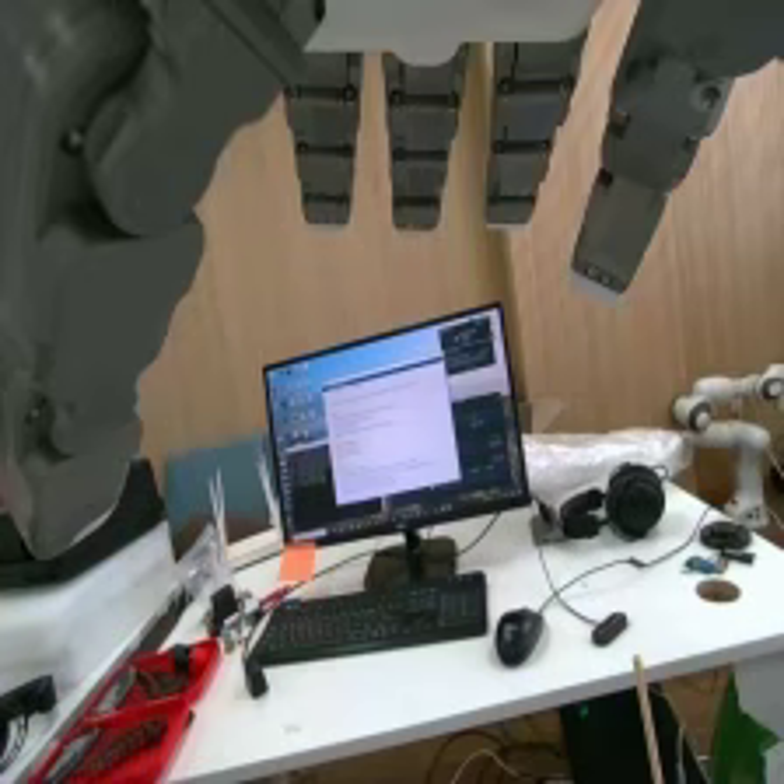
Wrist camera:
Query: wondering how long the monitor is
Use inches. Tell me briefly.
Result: About 21 inches.
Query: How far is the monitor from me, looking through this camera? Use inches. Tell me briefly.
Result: Roughly 40 inches.
